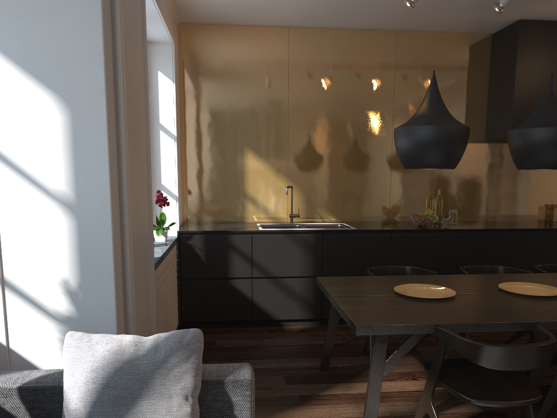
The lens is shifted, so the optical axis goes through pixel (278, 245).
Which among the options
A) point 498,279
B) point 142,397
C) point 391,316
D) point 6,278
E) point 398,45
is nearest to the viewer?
point 142,397

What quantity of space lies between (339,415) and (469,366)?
793mm

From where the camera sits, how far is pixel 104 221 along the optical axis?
1.99 metres

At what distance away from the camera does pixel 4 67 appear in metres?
1.87

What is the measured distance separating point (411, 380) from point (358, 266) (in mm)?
1325

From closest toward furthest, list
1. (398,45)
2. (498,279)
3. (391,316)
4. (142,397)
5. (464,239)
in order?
(142,397)
(391,316)
(498,279)
(464,239)
(398,45)

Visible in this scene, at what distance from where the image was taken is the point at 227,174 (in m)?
4.81

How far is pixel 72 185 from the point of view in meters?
1.96

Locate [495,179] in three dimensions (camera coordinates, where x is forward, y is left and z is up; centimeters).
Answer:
(509, -230, 70)

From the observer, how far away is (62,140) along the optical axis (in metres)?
1.93

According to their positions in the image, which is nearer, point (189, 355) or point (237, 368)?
point (189, 355)

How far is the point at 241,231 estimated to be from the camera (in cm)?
420

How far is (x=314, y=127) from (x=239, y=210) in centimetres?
113

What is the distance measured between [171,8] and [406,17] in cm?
209

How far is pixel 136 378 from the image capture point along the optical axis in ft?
5.14

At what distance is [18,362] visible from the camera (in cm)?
205

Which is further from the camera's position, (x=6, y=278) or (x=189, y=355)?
(x=6, y=278)

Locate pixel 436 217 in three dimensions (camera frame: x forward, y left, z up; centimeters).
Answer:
(454, -149, 26)

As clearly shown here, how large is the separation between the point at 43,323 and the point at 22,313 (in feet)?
0.31

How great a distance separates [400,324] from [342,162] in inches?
114

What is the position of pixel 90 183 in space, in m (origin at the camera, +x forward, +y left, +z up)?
(1.96, 0.77, 0.25)

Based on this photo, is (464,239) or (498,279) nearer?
(498,279)

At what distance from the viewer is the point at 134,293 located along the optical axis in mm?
2248
